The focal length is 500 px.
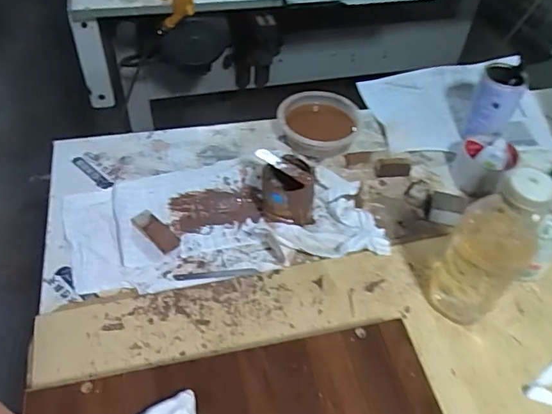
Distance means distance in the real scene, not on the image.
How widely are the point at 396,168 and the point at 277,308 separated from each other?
0.297 metres

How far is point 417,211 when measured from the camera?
694 millimetres

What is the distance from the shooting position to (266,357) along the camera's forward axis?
475 mm

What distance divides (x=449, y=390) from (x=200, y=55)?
2.928ft

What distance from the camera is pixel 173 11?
98.9 cm

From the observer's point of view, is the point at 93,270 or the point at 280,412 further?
the point at 93,270

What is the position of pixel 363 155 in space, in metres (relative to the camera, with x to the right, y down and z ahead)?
(0.130, -0.076, 0.739)

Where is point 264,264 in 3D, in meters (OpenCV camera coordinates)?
(-0.013, 0.068, 0.599)

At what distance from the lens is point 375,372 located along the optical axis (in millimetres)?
470

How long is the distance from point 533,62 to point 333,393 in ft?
5.110

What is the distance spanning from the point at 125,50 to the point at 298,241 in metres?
1.019

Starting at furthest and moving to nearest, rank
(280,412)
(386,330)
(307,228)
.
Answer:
(307,228), (386,330), (280,412)

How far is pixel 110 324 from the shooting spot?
21.17 inches

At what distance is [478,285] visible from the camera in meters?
0.492

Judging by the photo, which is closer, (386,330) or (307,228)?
(386,330)

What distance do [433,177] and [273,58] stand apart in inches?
38.26

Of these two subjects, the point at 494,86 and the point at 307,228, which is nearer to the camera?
the point at 307,228

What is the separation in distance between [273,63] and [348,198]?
1.035 m

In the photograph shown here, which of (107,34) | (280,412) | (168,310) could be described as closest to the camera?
(280,412)

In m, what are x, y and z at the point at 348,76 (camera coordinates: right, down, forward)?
(0.263, -0.477, 1.806)

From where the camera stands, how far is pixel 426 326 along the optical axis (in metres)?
0.559

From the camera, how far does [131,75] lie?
1530 millimetres

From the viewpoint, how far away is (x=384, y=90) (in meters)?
0.870
